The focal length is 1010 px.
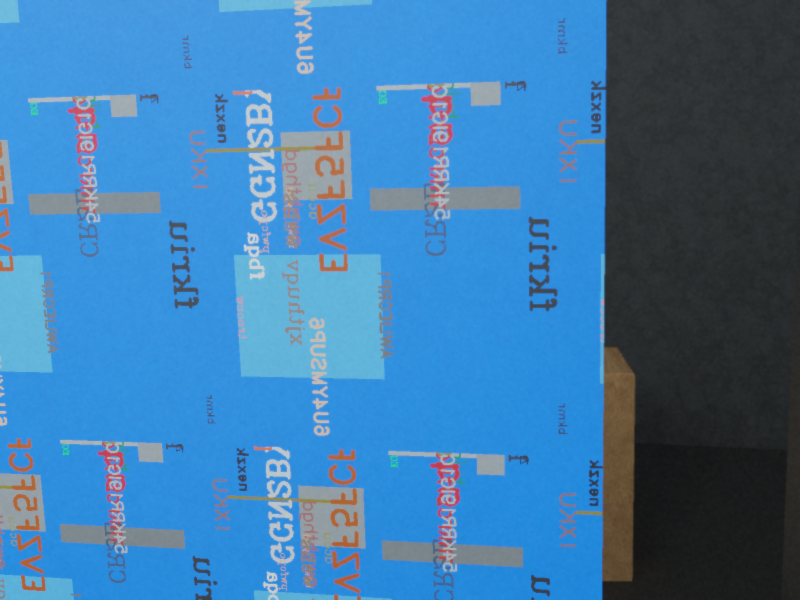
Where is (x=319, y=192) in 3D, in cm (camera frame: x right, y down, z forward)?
(-1.3, -1.7, 16.2)

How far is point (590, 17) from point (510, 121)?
1.9 centimetres

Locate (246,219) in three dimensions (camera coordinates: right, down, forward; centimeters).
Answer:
(-2.5, -1.3, 16.6)

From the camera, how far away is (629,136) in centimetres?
313.4

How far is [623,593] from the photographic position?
7.489 feet

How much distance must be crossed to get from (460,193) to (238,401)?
2.05 inches

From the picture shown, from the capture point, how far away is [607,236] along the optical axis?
3.21 meters

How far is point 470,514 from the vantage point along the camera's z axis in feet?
0.55

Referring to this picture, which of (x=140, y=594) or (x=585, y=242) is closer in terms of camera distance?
(x=585, y=242)

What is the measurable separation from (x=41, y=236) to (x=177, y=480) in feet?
0.16

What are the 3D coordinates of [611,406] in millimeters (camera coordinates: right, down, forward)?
(474, 239, 2261)

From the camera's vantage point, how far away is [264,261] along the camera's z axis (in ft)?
0.55

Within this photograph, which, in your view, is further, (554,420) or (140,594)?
(140,594)

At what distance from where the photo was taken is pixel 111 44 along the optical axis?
164mm

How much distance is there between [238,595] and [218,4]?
10.1 centimetres

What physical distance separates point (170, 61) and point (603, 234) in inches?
2.94

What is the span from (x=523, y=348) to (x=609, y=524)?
7.406ft

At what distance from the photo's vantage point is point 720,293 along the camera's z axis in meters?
3.16

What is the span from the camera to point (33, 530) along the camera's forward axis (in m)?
0.18

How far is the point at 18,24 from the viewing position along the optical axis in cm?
16.7
